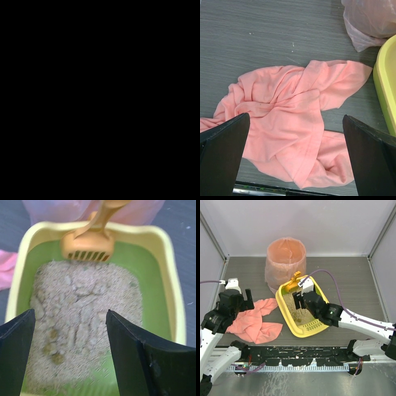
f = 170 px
gripper advance needed to reach the small orange slotted plastic scoop seen at (88, 245) (inches): 6
end effector lateral offset to the small orange slotted plastic scoop seen at (88, 245) (inches): right by 1
